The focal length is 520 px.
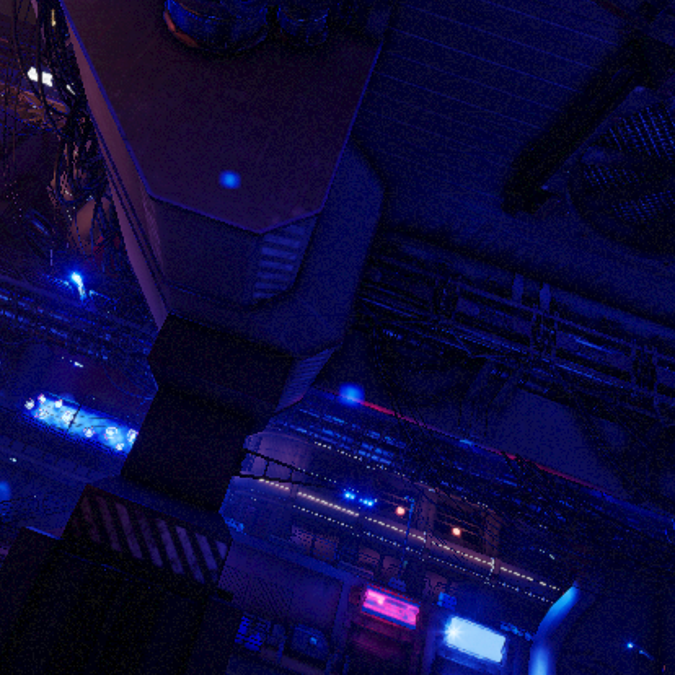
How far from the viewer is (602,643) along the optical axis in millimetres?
33665

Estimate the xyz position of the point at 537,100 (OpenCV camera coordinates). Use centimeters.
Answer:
(392, -473, 1028)

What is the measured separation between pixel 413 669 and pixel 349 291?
2859 centimetres

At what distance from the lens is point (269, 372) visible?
1137 centimetres

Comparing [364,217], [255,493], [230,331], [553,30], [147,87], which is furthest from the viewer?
[255,493]

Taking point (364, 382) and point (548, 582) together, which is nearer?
point (364, 382)

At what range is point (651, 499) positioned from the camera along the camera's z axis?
52.6 ft

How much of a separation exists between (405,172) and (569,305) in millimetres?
6486

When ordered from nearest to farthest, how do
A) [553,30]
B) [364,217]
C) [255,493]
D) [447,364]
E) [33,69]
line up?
[553,30]
[364,217]
[447,364]
[255,493]
[33,69]

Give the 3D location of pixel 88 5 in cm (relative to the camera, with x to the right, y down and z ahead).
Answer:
(-438, -586, 815)

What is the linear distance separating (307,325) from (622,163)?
672cm

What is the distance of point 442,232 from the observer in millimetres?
14769

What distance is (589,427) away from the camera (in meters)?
16.4

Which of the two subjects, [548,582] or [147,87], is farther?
[548,582]

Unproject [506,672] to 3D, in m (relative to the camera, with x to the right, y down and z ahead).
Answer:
(9.37, 18.81, 33.80)

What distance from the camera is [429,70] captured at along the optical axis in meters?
10.2

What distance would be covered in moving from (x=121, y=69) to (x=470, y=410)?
13.0 meters

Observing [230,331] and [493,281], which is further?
[493,281]

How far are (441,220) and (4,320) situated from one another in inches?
1050

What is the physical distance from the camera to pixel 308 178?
789 cm

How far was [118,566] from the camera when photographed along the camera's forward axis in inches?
371

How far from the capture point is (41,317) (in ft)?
93.2

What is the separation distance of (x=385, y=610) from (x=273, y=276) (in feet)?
95.1
